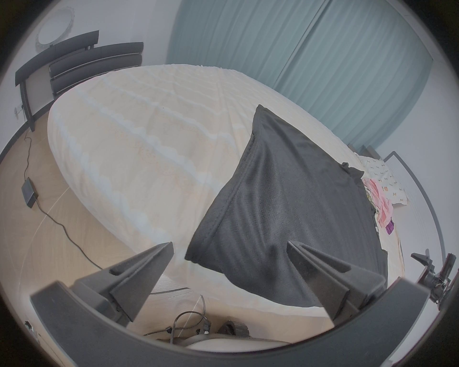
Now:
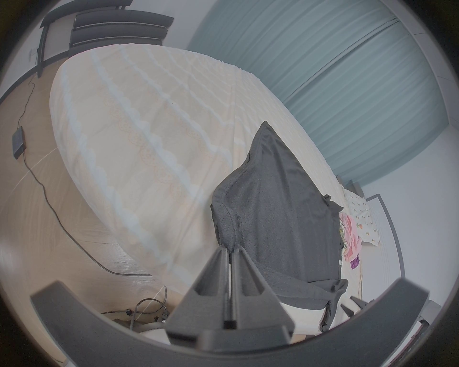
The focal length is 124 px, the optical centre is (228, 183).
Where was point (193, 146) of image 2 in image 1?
[191, 138]
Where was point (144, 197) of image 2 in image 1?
[150, 194]
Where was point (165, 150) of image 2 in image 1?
[164, 147]
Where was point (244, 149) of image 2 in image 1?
[245, 131]
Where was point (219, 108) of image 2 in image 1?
[210, 102]
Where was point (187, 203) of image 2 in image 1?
[197, 190]
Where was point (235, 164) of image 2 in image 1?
[239, 145]
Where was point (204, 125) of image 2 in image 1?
[199, 119]
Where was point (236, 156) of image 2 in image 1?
[239, 139]
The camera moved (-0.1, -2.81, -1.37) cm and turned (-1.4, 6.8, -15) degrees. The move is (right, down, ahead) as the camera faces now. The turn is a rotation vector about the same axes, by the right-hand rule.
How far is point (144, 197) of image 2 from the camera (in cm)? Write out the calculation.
In image 1: (150, 194)
Lens distortion: too large to triangulate
Depth ≈ 11.0 cm
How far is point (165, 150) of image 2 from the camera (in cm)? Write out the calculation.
In image 1: (164, 147)
Lens distortion: too large to triangulate
Depth ≈ 14.2 cm
